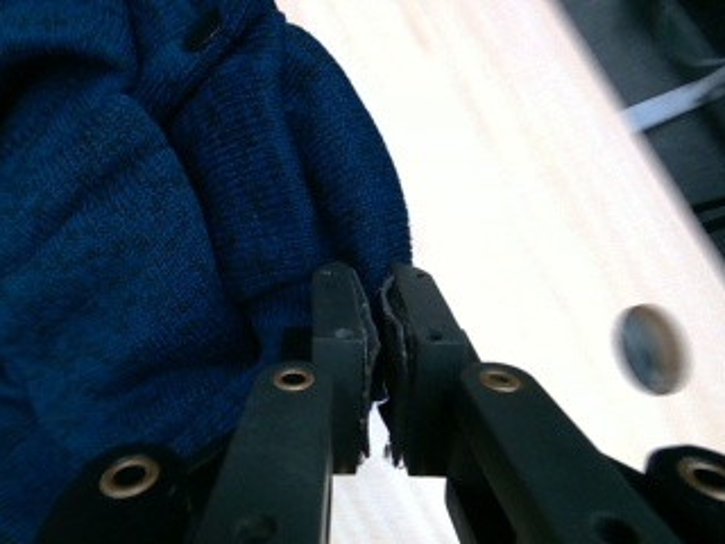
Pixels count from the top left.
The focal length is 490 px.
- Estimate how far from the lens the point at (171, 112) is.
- around 0.146 m
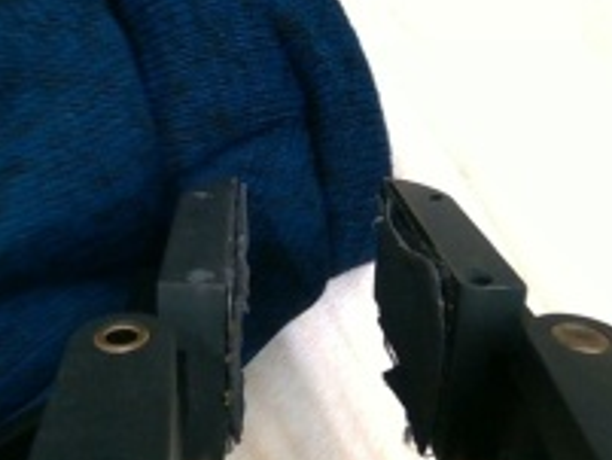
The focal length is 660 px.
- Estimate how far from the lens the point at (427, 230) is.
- around 0.085 m
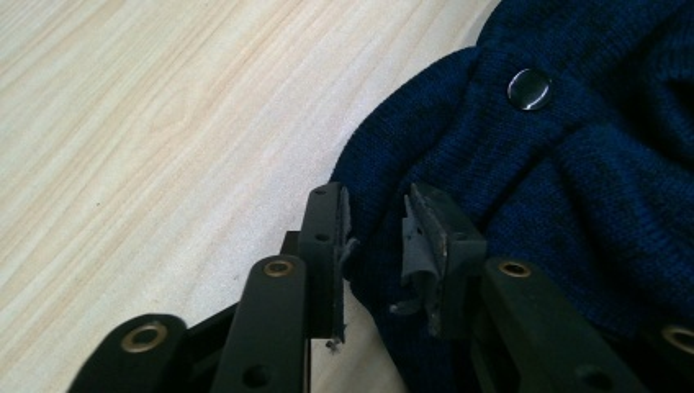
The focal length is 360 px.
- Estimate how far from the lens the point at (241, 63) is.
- around 0.147 m
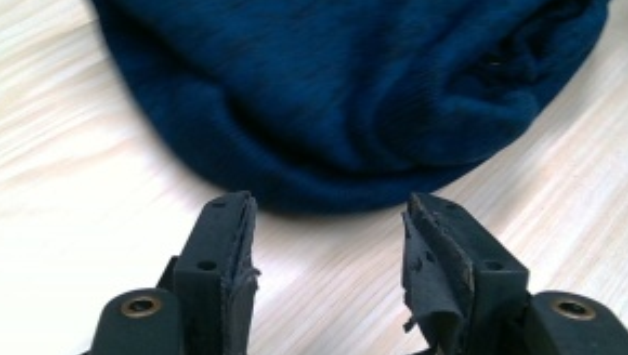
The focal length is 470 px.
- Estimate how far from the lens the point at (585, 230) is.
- around 0.181 m
